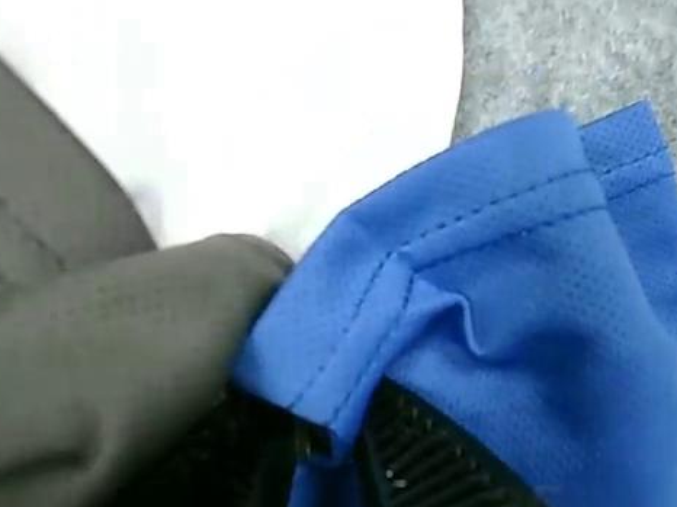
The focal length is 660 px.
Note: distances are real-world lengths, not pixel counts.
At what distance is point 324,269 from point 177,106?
4.5cm

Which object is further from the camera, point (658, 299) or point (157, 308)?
point (658, 299)

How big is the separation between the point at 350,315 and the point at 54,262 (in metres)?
0.053

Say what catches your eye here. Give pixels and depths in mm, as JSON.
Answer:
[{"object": "blue shirt", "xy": [488, 347], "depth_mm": 125}]

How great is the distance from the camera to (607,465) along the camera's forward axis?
11.9 cm

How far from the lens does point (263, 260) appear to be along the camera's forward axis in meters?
0.122

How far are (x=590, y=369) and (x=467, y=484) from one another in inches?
1.61

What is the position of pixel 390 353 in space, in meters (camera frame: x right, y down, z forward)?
(0.009, 0.018, 0.119)

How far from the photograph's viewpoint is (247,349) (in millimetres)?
114

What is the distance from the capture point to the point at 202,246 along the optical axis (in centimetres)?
11.7

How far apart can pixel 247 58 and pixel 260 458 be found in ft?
0.252

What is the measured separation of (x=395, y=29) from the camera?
137mm

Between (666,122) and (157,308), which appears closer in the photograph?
(157,308)

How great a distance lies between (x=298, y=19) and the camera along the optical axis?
0.437ft

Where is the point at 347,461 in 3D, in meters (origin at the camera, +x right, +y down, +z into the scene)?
(0.002, 0.038, 0.119)

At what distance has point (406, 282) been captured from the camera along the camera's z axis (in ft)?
0.396

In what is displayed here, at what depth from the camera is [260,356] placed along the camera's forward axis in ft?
0.373
